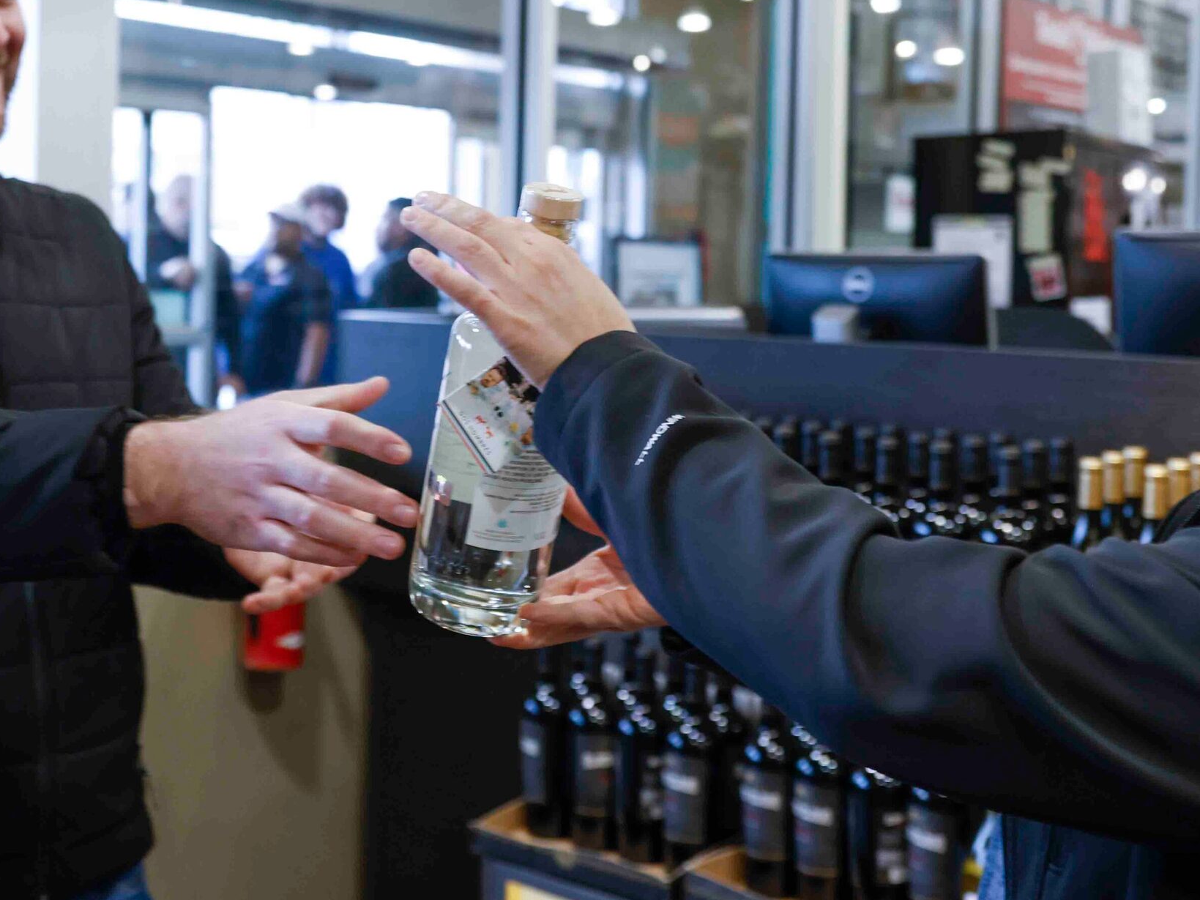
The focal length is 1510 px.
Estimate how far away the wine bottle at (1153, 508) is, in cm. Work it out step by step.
Edges: (1156, 463), (1151, 542)
True span ≈ 10.9 cm
Apparent span = √((1156 − 1151)² + (542 − 463)²) = 79 px
Depth = focal length × true span / apparent span = 1510 × 10.9 / 79 = 208.3 cm
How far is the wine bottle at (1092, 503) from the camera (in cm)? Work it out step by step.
Edges: (1095, 456), (1084, 550)
True span ≈ 14.1 cm
Apparent span = √((1095 − 1084)² + (550 − 456)²) = 95 px
Depth = focal length × true span / apparent span = 1510 × 14.1 / 95 = 224.1 cm
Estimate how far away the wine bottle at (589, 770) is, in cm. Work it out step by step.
Edges: (593, 667), (592, 849)
True span ≈ 29.0 cm
Apparent span = √((593 − 592)² + (849 − 667)²) = 182 px
Depth = focal length × true span / apparent span = 1510 × 29.0 / 182 = 240.6 cm
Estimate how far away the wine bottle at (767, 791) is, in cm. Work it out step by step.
Edges: (767, 706), (775, 897)
True span ≈ 27.6 cm
Apparent span = √((775 − 767)² + (897 − 706)²) = 191 px
Depth = focal length × true span / apparent span = 1510 × 27.6 / 191 = 218.2 cm
